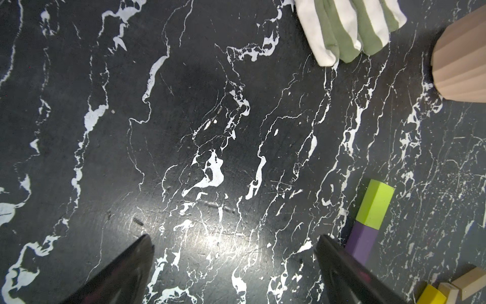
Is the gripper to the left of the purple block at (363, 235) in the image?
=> Yes
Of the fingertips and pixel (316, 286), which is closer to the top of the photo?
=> The fingertips
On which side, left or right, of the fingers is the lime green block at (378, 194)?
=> right
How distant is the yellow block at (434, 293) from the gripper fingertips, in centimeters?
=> 42.8
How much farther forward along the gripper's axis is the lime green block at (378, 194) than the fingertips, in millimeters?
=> 119
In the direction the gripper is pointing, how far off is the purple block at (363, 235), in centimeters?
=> 9.6
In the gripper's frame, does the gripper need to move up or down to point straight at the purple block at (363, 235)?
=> down
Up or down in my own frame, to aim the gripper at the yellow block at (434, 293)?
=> down
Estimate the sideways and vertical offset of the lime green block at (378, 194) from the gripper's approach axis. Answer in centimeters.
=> 19.4 right and 7.1 down
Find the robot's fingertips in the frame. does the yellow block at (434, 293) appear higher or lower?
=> Lower
